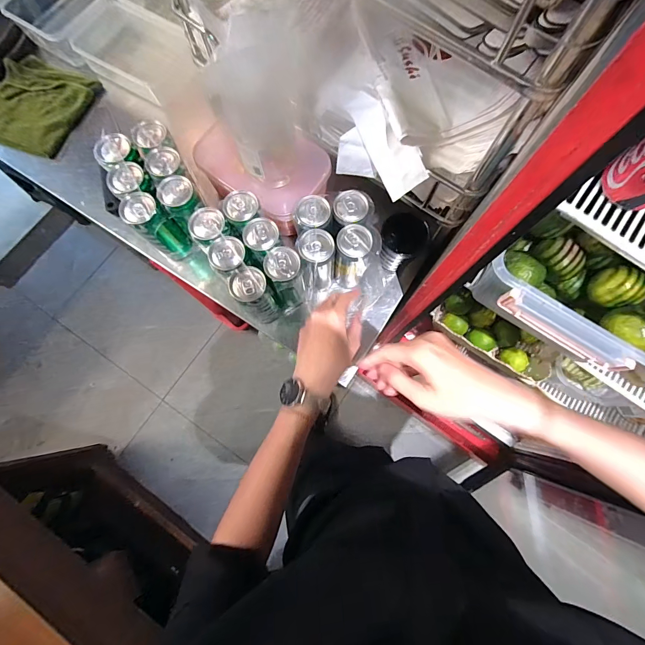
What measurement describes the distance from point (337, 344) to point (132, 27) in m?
0.872

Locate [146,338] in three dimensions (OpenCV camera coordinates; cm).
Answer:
(-71.0, 6.2, 143.1)

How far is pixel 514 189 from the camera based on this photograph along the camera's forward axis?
0.915 ft

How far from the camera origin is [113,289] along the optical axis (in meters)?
1.456

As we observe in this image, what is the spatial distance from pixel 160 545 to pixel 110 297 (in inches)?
37.22

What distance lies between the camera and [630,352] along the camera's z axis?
0.419 metres

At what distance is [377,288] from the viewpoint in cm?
63.0

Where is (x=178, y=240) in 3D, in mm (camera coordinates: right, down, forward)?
(-254, -147, 615)

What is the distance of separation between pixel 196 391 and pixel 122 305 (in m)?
0.478

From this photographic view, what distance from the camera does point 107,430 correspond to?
1.348m

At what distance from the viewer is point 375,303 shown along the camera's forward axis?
2.071ft

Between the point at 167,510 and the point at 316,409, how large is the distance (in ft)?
3.874

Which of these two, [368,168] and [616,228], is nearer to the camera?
[616,228]

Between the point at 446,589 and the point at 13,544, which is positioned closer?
the point at 446,589

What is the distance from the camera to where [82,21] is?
2.245 ft

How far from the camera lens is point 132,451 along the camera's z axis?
1.337 metres

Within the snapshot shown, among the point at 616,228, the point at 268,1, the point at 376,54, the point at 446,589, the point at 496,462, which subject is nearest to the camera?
the point at 446,589

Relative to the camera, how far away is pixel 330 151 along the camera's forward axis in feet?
1.905

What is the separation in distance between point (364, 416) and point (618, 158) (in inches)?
45.52

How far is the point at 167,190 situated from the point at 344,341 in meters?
0.365

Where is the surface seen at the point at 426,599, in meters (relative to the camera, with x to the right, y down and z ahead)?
(0.066, 0.174, 0.222)

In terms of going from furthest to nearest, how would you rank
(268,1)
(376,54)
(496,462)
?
(496,462) → (268,1) → (376,54)

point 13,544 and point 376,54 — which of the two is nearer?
point 376,54
